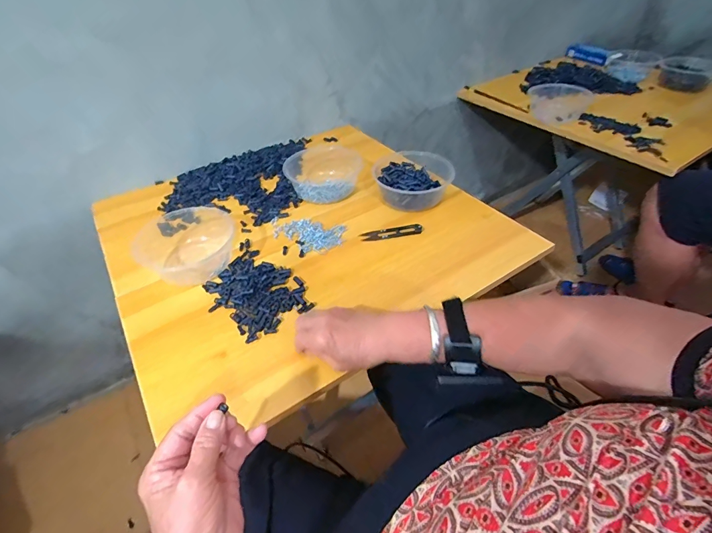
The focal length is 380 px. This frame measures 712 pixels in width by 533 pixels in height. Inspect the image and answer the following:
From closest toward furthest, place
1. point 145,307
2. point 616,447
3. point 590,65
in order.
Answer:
point 616,447 < point 145,307 < point 590,65

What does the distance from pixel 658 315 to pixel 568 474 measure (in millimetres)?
171

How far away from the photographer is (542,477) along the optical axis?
0.21m

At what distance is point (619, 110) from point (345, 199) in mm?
655

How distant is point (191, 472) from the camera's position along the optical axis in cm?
26.0

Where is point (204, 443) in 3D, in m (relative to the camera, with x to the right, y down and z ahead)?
(-0.111, 0.130, 0.277)

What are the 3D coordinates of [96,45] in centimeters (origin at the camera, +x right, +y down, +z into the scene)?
(-40.9, -34.9, 59.4)

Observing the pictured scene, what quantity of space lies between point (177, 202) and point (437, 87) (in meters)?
0.75

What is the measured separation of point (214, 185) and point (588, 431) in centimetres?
68.3

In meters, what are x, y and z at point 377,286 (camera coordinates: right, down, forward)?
(0.031, 0.028, 0.534)

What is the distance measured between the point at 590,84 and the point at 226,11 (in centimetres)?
80.4

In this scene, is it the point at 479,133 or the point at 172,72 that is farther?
the point at 479,133

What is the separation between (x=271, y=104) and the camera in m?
0.80

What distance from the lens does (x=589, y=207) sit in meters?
1.26

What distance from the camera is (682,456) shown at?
0.18 meters

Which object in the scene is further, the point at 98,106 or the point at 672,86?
the point at 672,86

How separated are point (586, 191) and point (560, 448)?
1239 mm

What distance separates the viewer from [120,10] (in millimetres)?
590

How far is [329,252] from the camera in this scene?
1.893ft

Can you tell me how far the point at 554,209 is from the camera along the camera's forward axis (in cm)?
129.3

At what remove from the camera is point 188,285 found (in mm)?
538

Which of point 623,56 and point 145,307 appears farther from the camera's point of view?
point 623,56

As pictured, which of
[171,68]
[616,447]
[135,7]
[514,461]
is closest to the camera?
[616,447]
